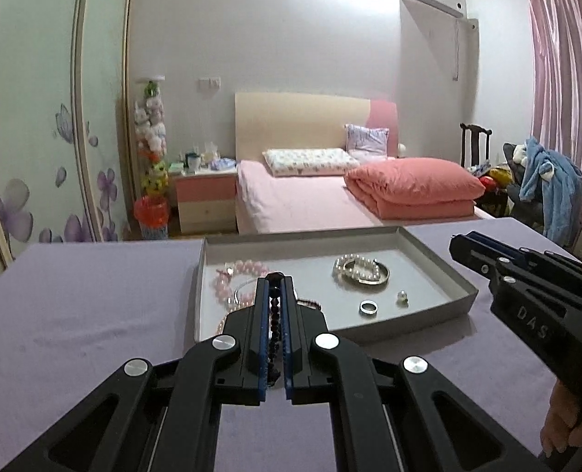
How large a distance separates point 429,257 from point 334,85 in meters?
2.231

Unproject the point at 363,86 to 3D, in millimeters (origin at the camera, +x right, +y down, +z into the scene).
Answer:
(675, -1323, 2252)

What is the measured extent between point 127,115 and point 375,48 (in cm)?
222.3

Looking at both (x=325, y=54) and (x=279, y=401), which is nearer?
(x=279, y=401)

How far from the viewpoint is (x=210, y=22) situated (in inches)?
67.19

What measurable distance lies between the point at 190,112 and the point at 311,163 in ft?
3.432

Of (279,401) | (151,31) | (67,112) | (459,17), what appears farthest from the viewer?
(459,17)

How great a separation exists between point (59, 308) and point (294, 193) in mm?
1427

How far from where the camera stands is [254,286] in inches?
13.80

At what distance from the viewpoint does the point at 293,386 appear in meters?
0.067

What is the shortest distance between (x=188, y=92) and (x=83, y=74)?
97.3 cm

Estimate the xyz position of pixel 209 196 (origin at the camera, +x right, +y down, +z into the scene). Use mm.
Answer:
(-585, -283, 1974)

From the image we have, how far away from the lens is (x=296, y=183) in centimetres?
176.8

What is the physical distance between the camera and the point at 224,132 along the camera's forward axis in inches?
84.16

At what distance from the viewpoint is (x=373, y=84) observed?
226.1 cm

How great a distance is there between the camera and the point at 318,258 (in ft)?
1.409

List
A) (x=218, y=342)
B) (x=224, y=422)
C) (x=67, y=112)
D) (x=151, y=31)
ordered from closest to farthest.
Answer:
1. (x=218, y=342)
2. (x=224, y=422)
3. (x=67, y=112)
4. (x=151, y=31)

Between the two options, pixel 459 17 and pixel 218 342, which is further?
pixel 459 17

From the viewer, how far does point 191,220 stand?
2025 millimetres

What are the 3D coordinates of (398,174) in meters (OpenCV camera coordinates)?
(0.541, -0.300, 1.334)

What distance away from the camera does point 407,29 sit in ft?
6.838

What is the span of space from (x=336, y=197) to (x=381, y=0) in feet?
6.885

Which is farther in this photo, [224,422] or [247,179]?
[247,179]
